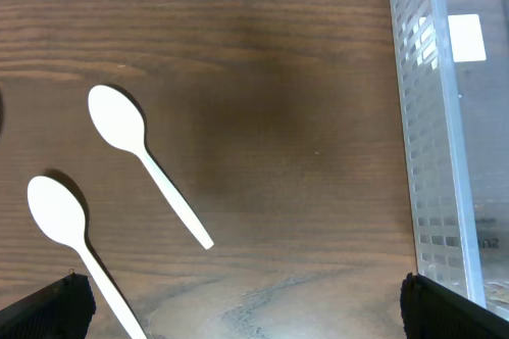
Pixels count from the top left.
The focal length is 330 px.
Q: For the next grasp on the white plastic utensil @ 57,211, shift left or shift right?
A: Left.
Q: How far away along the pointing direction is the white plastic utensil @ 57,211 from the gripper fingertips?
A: 17 cm.
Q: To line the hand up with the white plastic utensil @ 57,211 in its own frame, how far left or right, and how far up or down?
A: 16 cm to the left, 8 cm down.
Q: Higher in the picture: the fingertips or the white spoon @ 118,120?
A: The white spoon @ 118,120.
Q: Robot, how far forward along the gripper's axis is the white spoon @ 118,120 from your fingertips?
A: 21 cm.
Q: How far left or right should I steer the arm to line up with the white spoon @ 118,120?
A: 11 cm to the left.
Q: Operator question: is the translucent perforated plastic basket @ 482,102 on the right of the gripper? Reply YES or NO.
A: YES.
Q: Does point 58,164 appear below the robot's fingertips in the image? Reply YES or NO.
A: NO.
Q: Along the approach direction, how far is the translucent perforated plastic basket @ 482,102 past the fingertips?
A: 22 cm.
